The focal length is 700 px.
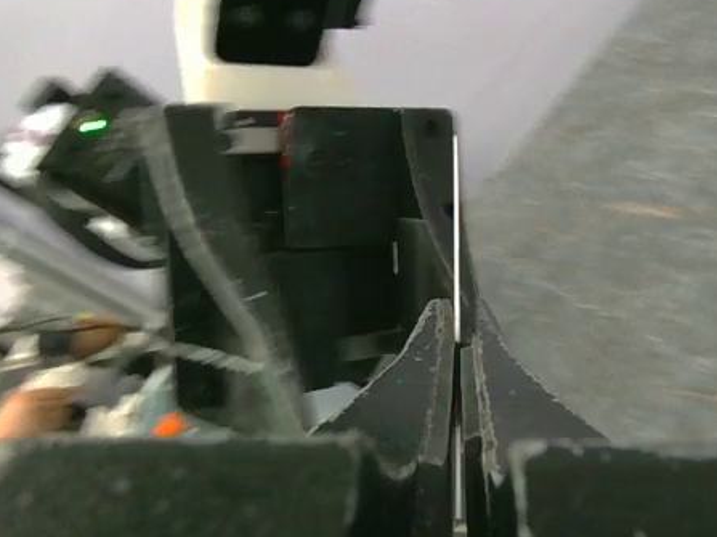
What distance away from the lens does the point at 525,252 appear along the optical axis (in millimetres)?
595

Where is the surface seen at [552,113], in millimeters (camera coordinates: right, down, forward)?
(202, -162, 695)

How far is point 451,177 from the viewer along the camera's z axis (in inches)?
9.64

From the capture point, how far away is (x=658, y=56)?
1.900ft

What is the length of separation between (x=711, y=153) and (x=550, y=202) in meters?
0.169

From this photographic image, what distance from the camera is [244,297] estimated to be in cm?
19.8

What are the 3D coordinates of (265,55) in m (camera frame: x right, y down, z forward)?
(-0.032, -0.076, 0.250)

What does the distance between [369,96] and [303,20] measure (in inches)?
20.93

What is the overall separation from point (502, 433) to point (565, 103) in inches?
26.15

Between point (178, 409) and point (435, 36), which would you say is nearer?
point (178, 409)

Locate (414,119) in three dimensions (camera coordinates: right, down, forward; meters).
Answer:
(0.021, -0.054, 0.247)

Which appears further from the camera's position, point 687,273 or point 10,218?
point 10,218

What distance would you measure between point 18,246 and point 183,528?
82.2cm

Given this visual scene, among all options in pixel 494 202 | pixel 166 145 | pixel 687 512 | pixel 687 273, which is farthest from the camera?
pixel 494 202

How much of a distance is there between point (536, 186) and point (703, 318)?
0.281 metres

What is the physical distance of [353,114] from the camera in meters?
0.250

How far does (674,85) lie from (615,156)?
0.075 meters

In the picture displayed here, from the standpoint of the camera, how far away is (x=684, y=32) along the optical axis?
56.6 cm

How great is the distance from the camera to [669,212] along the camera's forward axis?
0.460m

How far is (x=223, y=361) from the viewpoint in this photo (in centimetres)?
22.3

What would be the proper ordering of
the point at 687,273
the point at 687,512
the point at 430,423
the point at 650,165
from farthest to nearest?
the point at 650,165
the point at 687,273
the point at 430,423
the point at 687,512

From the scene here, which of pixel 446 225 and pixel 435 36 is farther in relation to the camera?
pixel 435 36

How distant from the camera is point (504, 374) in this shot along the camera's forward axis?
0.099 meters
